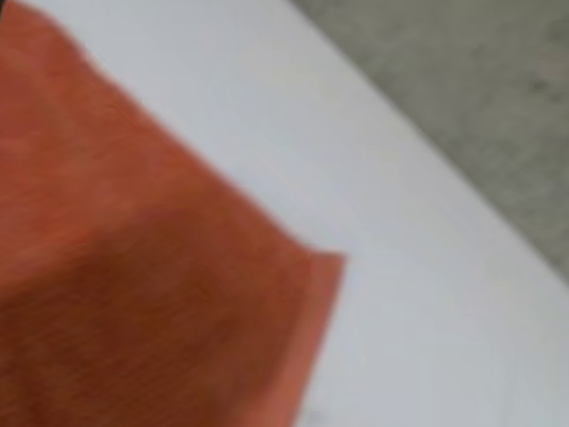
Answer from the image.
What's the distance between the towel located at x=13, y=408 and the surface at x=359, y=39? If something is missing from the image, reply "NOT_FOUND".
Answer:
Roughly 0.497 meters in a straight line.
